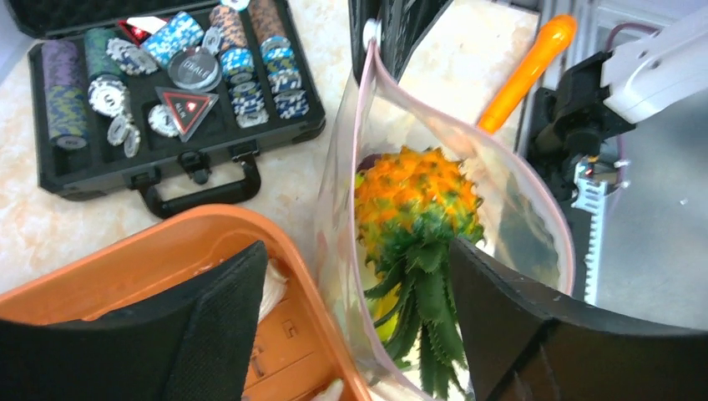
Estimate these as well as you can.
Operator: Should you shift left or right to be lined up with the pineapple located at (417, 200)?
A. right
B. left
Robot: A
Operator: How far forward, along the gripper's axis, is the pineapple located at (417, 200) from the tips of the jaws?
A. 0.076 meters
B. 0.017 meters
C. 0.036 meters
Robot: A
